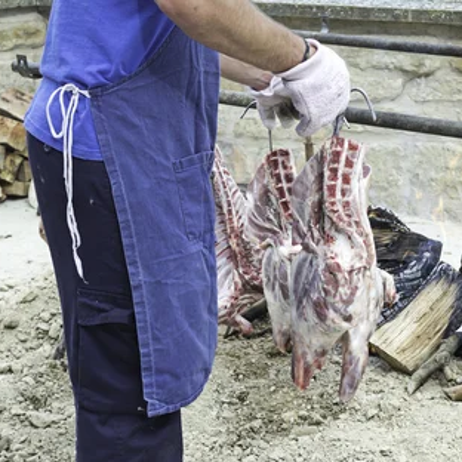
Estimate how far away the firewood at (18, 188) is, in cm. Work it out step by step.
Edges: (2, 188), (29, 188)
Real size ≈ 15.9 cm
Size in pixels = 29 − 2 = 27 px
Focal length ≈ 1120 px
Distance from the camera = focal length × real size / size in pixels = 1120 × 15.9 / 27 = 659.6 cm
